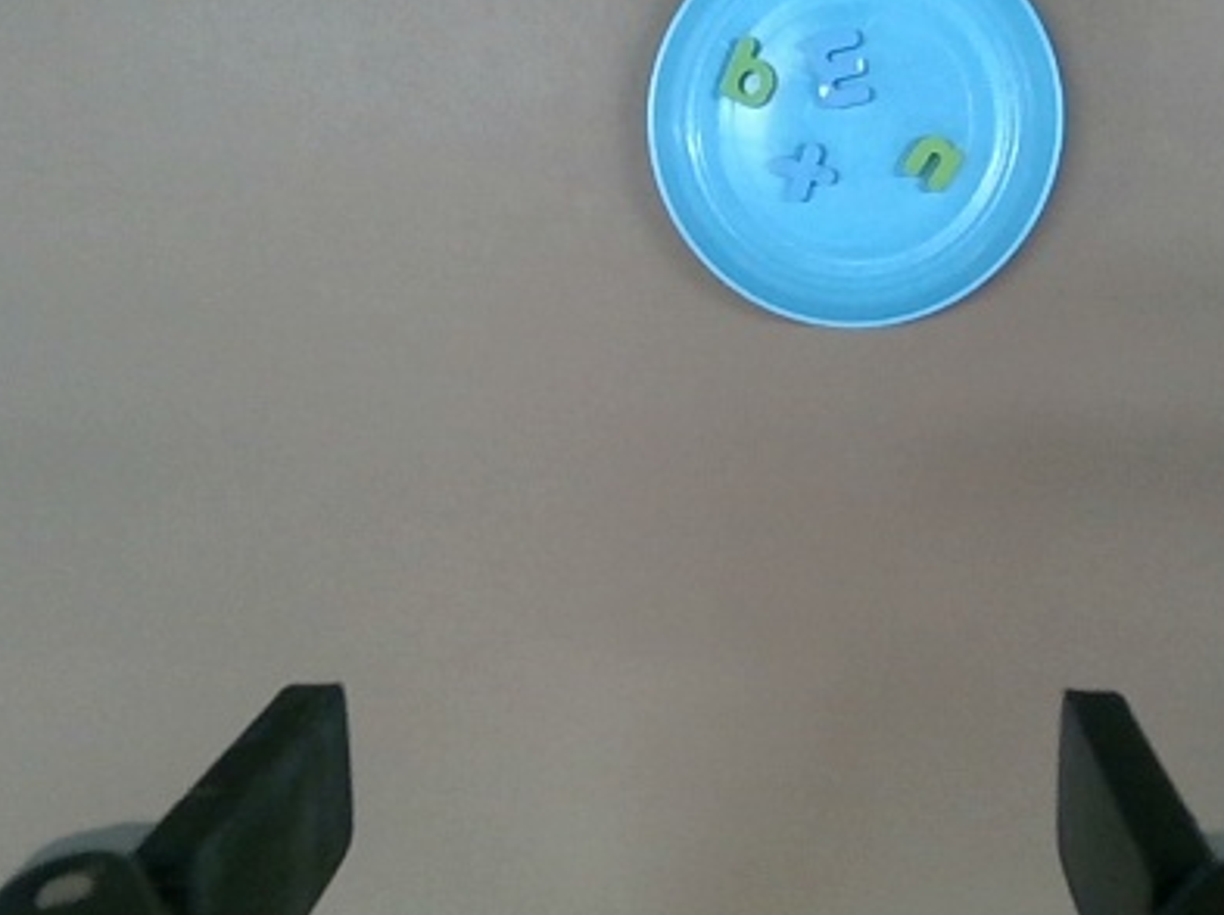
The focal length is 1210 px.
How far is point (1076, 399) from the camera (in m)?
0.623
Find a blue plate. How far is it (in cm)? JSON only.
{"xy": [854, 79], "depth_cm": 59.8}
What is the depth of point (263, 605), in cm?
65.5
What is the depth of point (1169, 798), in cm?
12.3
